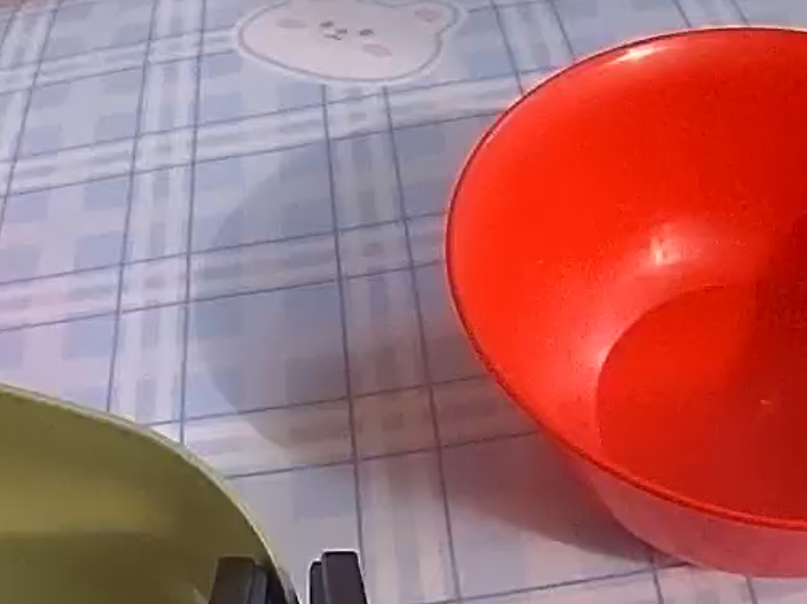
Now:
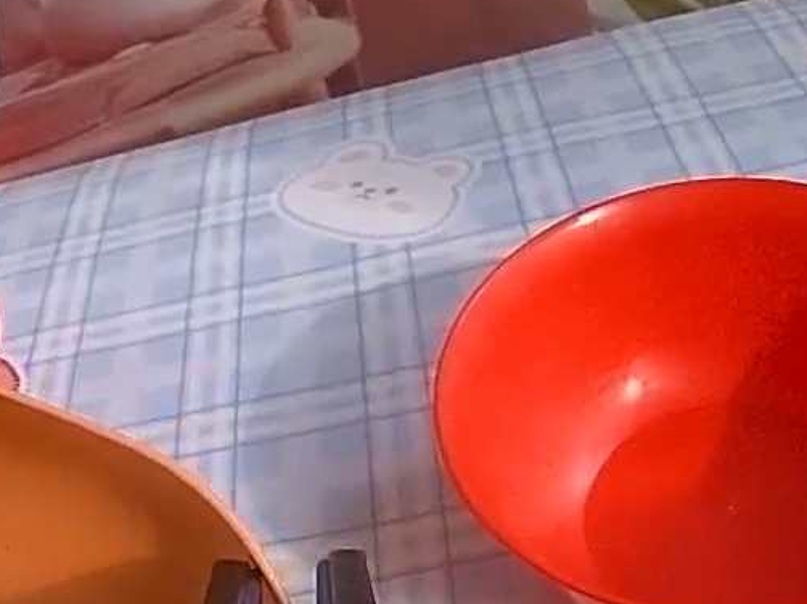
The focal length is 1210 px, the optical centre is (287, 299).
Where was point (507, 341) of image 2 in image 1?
[525, 189]
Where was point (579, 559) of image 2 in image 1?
[595, 441]
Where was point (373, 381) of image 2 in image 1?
[347, 236]
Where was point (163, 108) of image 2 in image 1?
out of view
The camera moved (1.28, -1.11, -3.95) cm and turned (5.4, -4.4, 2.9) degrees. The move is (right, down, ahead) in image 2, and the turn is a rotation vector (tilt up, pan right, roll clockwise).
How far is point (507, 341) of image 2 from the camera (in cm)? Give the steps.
Match in image 1: (525, 189)
Lens distortion: small
Without the rotation = (525, 189) rotated by (-5.4, 4.4, -2.9) degrees = (619, 288)
Parallax in x = 619 - 507 = 112 px
Pixels from centre = 619 - 287 = 332 px
Depth = (focal length × move right - pixels from centre × move ahead) / parallax = (1210 × 1.28 - 332 × (-3.95)) / 112 = (1548.8 - (-1311.4)) / 112 = 2860.2 / 112 = 25.5 cm
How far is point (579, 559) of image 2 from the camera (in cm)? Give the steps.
Match in image 1: (595, 441)
Lens distortion: too large to triangulate
Depth by eye ≈ 25.1 cm
